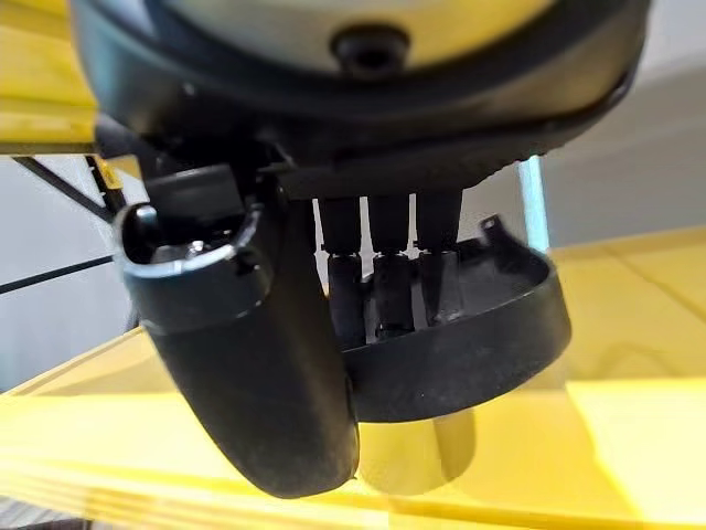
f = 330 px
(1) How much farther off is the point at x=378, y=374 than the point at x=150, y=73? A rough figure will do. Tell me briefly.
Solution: It's 43mm farther away.
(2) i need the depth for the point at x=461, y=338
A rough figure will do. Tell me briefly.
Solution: Its depth is about 85mm.
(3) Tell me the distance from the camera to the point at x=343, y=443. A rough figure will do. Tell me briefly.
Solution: I'd estimate 73mm.
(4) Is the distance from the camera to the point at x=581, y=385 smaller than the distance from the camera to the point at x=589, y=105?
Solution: No
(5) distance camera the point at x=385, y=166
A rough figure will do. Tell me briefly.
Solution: Roughly 63mm from the viewpoint.
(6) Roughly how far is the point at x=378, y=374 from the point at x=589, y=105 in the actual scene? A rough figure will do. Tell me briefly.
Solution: My estimate is 71mm.
